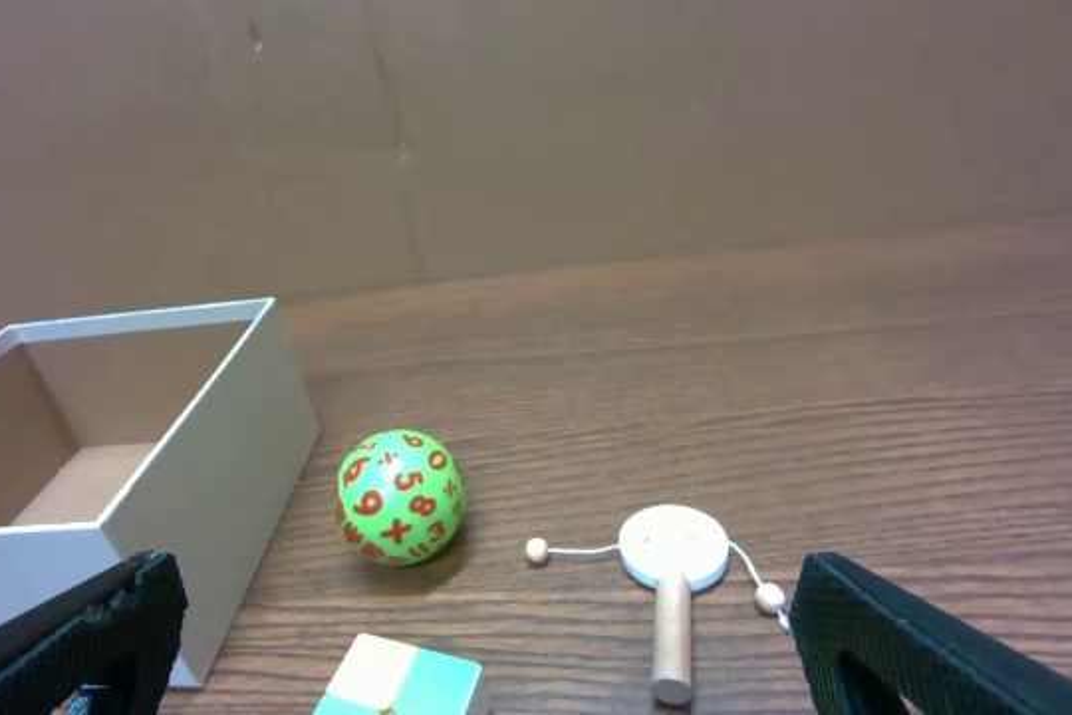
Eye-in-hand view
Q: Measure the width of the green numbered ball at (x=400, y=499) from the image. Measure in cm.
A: About 6.2 cm across.
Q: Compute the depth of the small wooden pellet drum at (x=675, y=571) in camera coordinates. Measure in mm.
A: Estimated at 289 mm.
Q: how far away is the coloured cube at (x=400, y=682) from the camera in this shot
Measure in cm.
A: 22.0 cm or so.
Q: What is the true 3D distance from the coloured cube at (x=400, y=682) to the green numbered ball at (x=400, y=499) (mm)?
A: roughly 88 mm
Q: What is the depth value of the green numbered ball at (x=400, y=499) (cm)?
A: Estimated at 29.5 cm.
